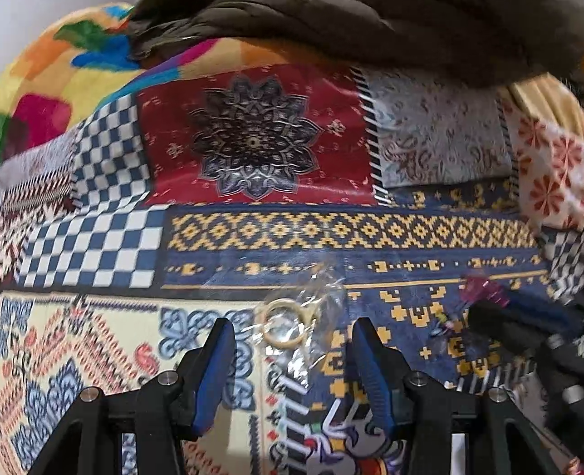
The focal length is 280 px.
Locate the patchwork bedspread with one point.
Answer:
[384, 244]

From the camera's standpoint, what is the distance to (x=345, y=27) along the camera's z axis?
17.4cm

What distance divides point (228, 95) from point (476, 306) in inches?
8.95

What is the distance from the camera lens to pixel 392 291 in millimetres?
144

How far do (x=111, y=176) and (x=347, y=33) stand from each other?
0.836 ft

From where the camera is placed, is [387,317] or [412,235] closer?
[387,317]

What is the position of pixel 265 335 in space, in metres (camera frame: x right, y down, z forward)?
(-0.013, 0.047, 0.129)

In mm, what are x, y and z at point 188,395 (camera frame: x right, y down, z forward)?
(-31, 46, 68)

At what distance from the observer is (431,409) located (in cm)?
5.8

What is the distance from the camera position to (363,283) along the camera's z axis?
0.146m

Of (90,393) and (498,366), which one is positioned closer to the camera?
(90,393)

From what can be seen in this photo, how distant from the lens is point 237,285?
0.470 ft

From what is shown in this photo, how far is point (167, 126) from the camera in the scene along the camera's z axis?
0.218 metres

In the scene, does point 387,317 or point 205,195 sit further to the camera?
point 205,195

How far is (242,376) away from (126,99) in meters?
0.250

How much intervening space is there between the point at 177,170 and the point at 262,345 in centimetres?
18.8

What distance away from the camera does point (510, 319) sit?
0.089 m

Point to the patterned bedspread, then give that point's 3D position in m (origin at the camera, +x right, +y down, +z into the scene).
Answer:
[339, 239], at (0.027, 0.001, 0.161)

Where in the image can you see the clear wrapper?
(293, 320)

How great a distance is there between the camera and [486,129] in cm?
21.3
